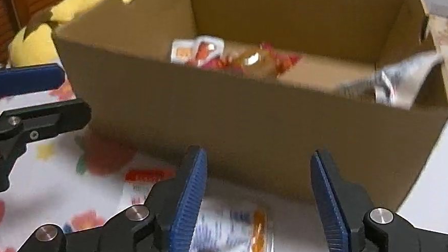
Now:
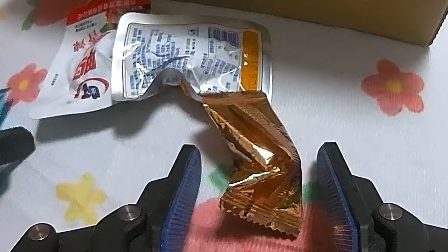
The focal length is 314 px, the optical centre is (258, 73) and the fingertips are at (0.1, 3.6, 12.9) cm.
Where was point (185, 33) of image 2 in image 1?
[213, 214]
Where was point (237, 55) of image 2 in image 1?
[250, 231]
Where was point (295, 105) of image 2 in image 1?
out of view
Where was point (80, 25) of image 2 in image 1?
[137, 185]
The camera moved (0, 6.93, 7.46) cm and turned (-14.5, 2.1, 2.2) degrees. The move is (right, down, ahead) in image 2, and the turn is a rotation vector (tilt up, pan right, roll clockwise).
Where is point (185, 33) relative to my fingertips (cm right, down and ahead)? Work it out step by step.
Match in image 1: (213, 214)
Lens distortion: too large to triangulate
Estimated depth ≈ 15.2 cm
Right of the camera = (x − centre x) × depth / focal length = (185 − 258) × 15.2 / 314 = -3.5 cm
Down from the camera = (y − centre y) × depth / focal length = (33 − 73) × 15.2 / 314 = -1.9 cm
From the fingertips = (right, down, depth) − fingertips = (-3.5, -1.9, 15.2) − (0.1, 3.6, 12.9) = (-3.6, -5.5, 2.3) cm
Between the fingers? no
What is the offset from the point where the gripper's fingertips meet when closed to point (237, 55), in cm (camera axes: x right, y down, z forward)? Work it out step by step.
Match in image 1: (250, 231)
Lens distortion: too large to triangulate
Estimated depth ≈ 15.5 cm
Right of the camera = (x − centre x) × depth / focal length = (237 − 258) × 15.5 / 314 = -1.0 cm
Down from the camera = (y − centre y) × depth / focal length = (55 − 73) × 15.5 / 314 = -0.9 cm
From the fingertips = (right, down, depth) − fingertips = (-1.0, -0.9, 15.5) − (0.1, 3.6, 12.9) = (-1.1, -4.5, 2.6) cm
Between the fingers? no
